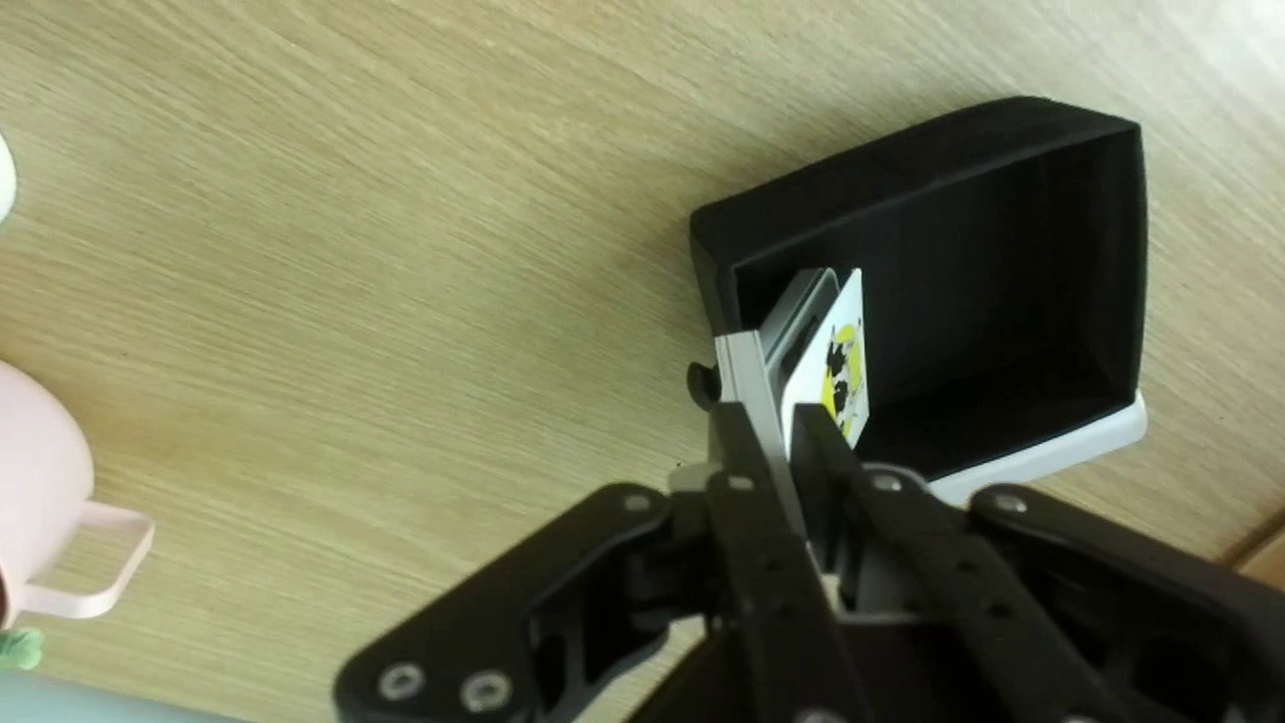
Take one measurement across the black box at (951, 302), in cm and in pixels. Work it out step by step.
Real span ~ 15.6 cm
Endpoints: (891, 135), (1006, 455)
Span in pixels = sqrt((1006 - 891)**2 + (455 - 135)**2) = 340 px
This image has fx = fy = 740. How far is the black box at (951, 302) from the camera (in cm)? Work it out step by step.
Depth = focal length * real span / span in pixels = 740 * 15.6 / 340 = 34.0 cm
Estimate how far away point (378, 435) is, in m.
0.366
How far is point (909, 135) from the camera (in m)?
0.319
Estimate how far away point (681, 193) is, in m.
0.329
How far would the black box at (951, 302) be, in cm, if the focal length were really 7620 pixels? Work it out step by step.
Depth = focal length * real span / span in pixels = 7620 * 15.6 / 340 = 349.6 cm
